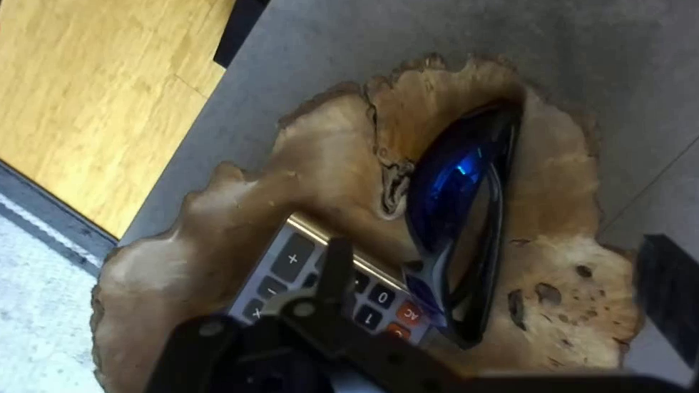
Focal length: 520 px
Need depth of pixel (446,39) from the camera. (in inches) -> About 10.9 inches.
Am I right that pixel (37,41) is closer to the camera than the wooden plate located at (334,128), or not? Return a boolean. (Use absent if it's out of view.) -> False
Taking 6 inches as the threshold, is the calculator located at (380,297) beyond it from the camera? Return a boolean. (Use absent if it's out of view.) -> True
